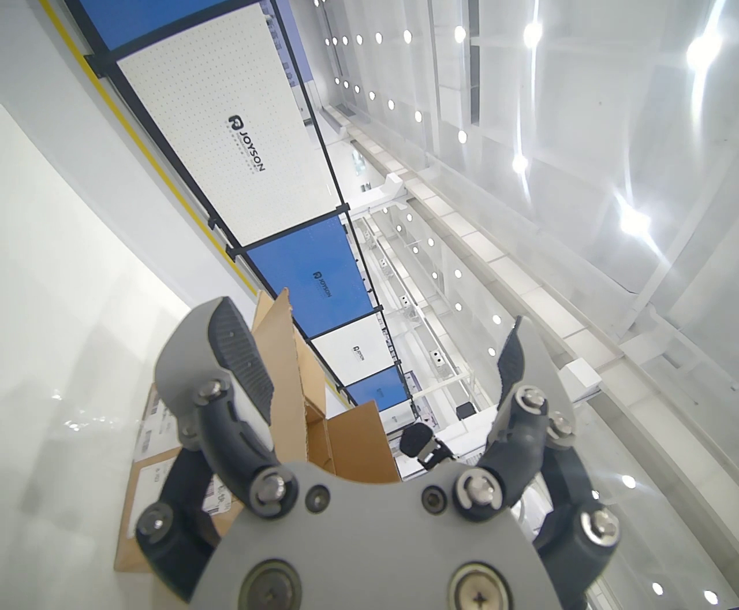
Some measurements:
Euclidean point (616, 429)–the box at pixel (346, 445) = 31.3 ft
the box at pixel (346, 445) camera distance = 1.9 ft
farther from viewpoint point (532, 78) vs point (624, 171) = point (532, 78)
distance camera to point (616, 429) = 22.8 ft
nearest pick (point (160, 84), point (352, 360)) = point (160, 84)
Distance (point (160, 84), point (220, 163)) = 1.8 ft
